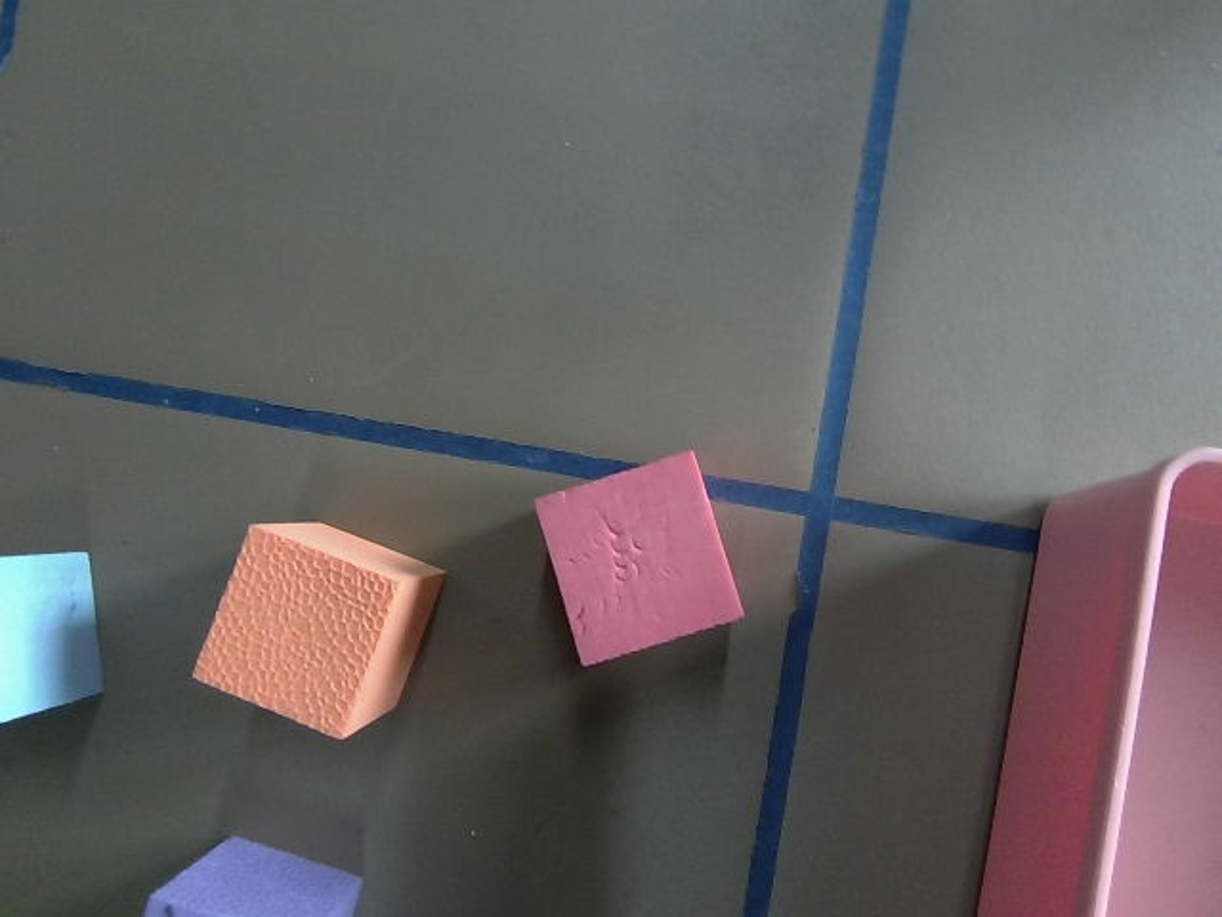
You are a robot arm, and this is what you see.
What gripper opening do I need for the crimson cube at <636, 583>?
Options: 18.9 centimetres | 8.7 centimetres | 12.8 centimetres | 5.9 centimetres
5.9 centimetres
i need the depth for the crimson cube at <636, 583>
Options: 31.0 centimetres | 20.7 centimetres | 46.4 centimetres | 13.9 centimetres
31.0 centimetres
